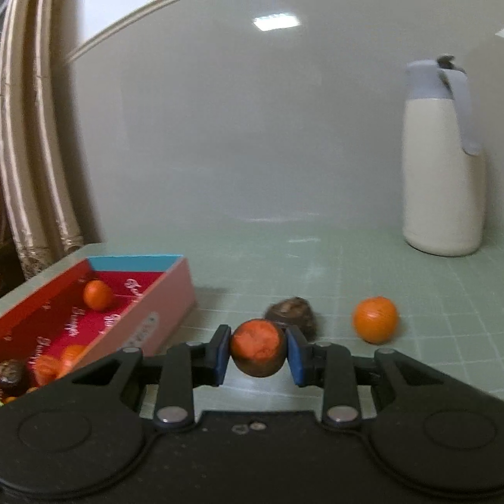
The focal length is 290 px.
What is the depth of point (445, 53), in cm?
30.3
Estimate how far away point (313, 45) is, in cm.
37.7
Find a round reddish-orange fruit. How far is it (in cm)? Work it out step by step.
Pixel: (258, 351)
Opposite edges: (258, 319), (258, 377)
Apparent size = 377 - 319 = 58 px
Real size ~ 2.5 cm
Distance from the camera = focal length * real size / apparent size = 290 * 2.5 / 58 = 12.5 cm
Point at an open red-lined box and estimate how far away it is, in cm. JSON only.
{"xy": [173, 306], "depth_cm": 27.2}
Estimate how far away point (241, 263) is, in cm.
40.7
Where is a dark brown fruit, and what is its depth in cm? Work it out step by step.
Pixel: (295, 312)
Opposite edges: (274, 303), (317, 325)
Apparent size = sqrt((317 - 274)**2 + (325 - 303)**2) = 48 px
Real size ~ 4.2 cm
Distance from the camera = focal length * real size / apparent size = 290 * 4.2 / 48 = 25.4 cm
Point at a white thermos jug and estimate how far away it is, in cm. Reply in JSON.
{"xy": [442, 163], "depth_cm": 28.1}
